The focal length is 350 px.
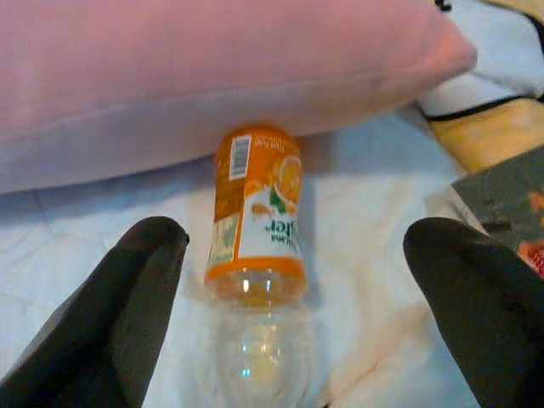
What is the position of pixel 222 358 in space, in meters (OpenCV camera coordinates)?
(-0.025, 0.080, 0.177)

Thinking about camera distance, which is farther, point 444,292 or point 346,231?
point 346,231

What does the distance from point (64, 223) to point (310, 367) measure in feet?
0.605

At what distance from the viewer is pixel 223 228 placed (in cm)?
17.8

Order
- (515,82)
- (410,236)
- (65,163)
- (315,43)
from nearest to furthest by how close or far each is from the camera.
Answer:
(410,236)
(315,43)
(65,163)
(515,82)

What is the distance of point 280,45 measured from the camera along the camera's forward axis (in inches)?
6.50

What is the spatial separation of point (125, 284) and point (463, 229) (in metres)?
0.079

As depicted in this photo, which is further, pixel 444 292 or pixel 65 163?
pixel 65 163

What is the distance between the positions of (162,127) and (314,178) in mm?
109

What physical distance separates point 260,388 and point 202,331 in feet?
0.153

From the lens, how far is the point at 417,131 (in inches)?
10.41

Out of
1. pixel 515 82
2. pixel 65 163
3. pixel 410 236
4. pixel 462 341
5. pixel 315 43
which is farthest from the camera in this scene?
pixel 515 82

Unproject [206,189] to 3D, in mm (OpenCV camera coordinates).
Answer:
(-44, -9, 241)

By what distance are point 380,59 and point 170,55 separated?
100mm

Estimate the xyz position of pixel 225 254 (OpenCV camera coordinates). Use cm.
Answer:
(-2.2, 2.6, 16.9)

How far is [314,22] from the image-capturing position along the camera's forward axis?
165 millimetres

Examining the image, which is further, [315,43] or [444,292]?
[315,43]

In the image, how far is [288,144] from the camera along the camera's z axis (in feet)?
0.679

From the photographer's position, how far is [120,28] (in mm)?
162

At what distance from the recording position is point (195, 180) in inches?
9.69

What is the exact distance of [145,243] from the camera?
0.080 metres

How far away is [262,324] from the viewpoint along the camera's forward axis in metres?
0.164

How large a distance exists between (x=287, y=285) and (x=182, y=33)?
0.426 feet
